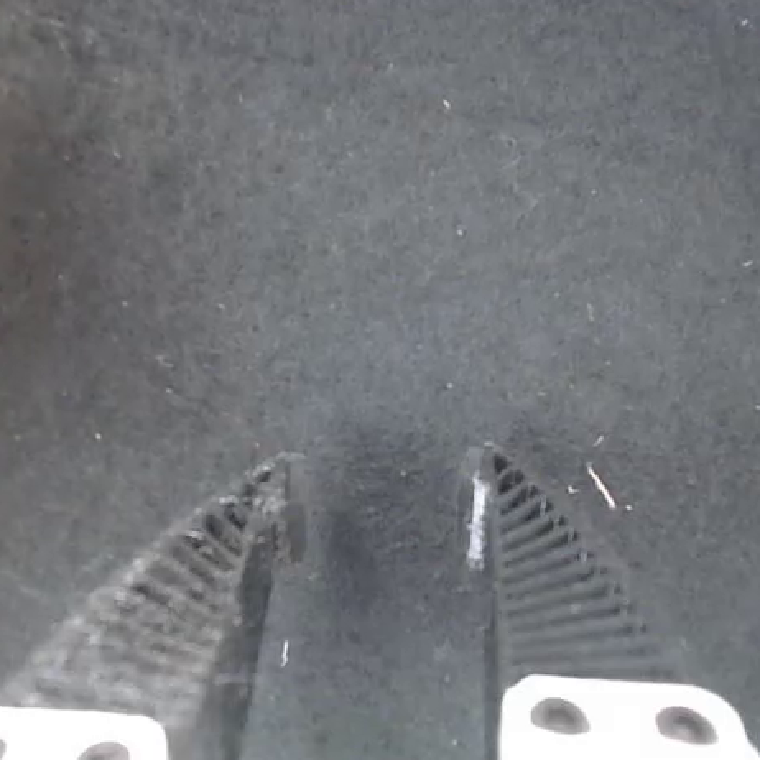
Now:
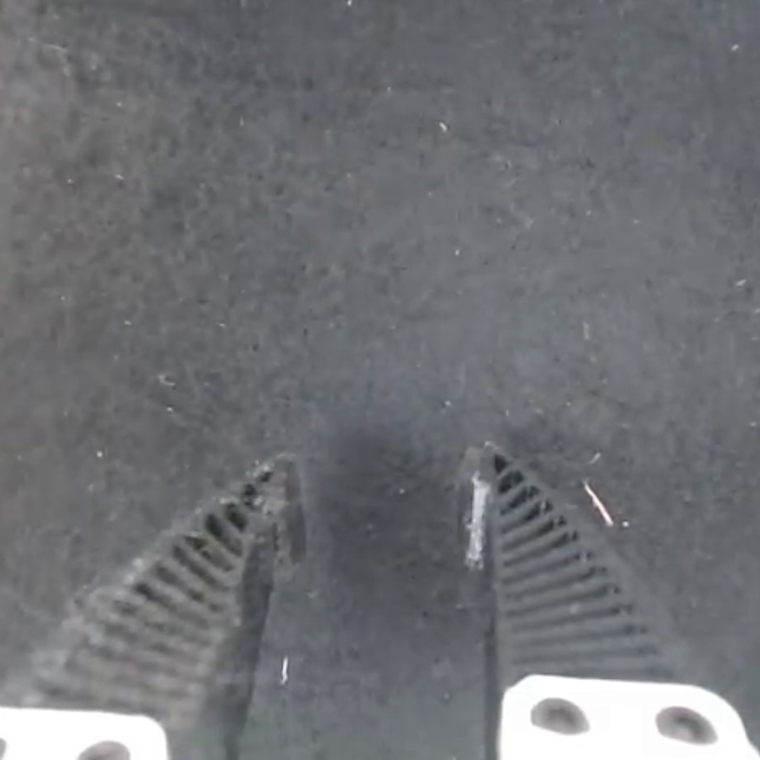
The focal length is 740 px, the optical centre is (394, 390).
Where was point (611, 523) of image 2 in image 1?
[614, 507]
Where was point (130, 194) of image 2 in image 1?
[128, 172]
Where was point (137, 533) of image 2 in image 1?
[137, 516]
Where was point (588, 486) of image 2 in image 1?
[591, 469]
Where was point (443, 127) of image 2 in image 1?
[446, 104]
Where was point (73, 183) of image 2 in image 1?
[70, 160]
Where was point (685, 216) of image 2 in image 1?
[692, 195]
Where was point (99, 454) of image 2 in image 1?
[98, 436]
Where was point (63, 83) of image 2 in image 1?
[58, 57]
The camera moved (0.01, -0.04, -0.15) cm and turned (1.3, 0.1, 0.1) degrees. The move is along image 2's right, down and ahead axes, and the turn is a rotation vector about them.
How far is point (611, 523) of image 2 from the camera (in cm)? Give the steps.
Same point in image 1: (614, 507)
Lens distortion: small
Without the rotation = (614, 507) rotated by (-1.3, -0.1, -0.1) degrees = (614, 524)
Shift in x = 614 - 611 = 3 px, too small to triangulate
Depth by eye ≈ 13.9 cm
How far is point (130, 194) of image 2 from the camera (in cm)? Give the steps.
Same point in image 1: (128, 172)
Lens distortion: small
Without the rotation = (128, 172) rotated by (-1.3, -0.1, -0.1) degrees = (128, 190)
Shift in y = 190 - 194 = -4 px, too small to triangulate
Depth by eye ≈ 13.7 cm
